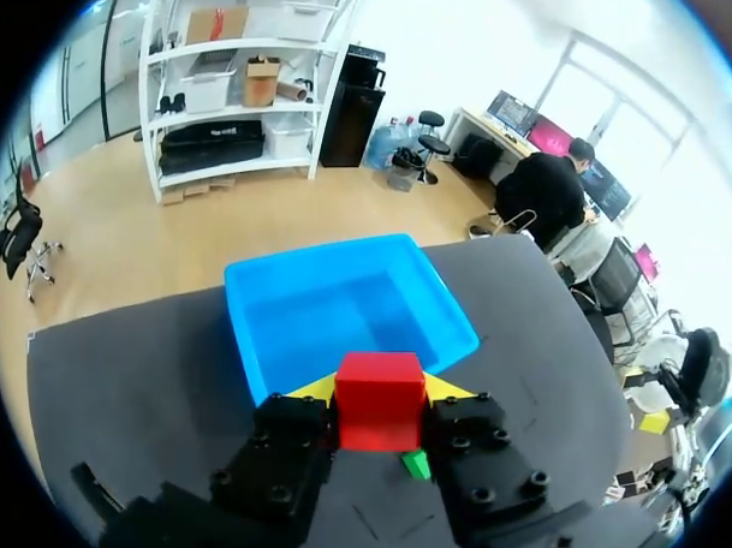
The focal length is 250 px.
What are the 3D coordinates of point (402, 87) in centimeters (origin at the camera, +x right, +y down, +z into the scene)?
(27.0, -152.7, 163.7)

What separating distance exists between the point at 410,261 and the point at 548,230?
5.268 feet

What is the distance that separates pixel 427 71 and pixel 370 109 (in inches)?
28.08

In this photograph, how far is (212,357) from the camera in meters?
0.228

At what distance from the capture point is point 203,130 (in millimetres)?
1178

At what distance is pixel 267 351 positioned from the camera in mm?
245

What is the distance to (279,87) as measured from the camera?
117.8cm

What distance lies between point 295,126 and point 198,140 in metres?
0.636

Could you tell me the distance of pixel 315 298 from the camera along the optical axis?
301mm

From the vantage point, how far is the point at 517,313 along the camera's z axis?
401 millimetres

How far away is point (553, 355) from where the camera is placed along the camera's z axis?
1.189ft

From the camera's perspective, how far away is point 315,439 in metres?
0.067

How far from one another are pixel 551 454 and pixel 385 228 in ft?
4.807

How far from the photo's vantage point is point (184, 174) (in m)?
1.164

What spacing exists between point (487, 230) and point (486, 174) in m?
1.095

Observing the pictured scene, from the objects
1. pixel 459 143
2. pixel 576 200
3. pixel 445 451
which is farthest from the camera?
pixel 459 143

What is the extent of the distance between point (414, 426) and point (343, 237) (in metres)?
1.375

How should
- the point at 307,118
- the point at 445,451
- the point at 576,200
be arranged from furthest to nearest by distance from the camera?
the point at 307,118 > the point at 576,200 > the point at 445,451

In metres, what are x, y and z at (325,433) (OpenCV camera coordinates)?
(-0.014, 0.053, 0.072)

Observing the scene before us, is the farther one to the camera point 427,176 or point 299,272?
point 427,176

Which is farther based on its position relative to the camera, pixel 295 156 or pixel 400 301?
pixel 295 156

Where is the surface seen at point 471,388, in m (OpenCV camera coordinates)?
(0.137, 0.151, 0.286)

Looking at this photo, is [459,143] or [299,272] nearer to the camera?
[299,272]
